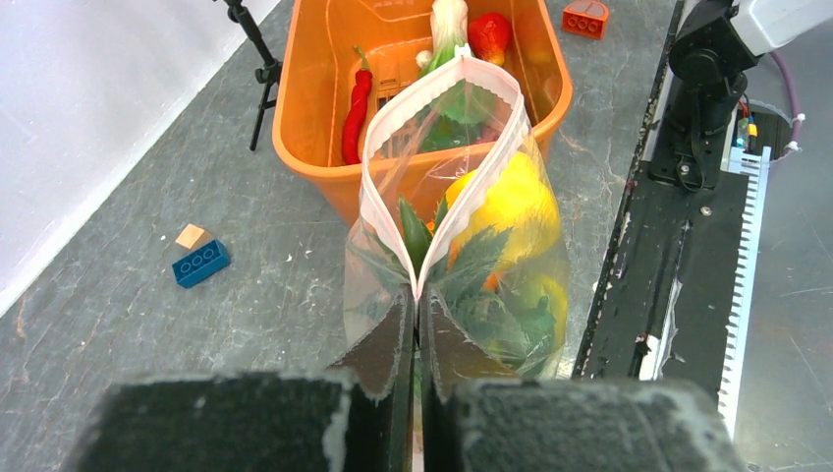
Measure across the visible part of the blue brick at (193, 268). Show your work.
Physical span ≈ 7.1 cm
Endpoints: (176, 279), (225, 249)
Span in pixels = √((225 − 176)² + (279 − 249)²) = 57 px
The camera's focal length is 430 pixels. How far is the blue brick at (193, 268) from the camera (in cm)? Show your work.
Depth = focal length × physical span / span in pixels = 430 × 7.1 / 57 = 53.6 cm
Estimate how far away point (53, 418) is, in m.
0.480
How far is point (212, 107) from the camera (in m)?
0.706
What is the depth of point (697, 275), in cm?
42.5
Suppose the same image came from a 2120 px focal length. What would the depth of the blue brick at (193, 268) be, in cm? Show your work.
Depth = focal length × physical span / span in pixels = 2120 × 7.1 / 57 = 264.1 cm
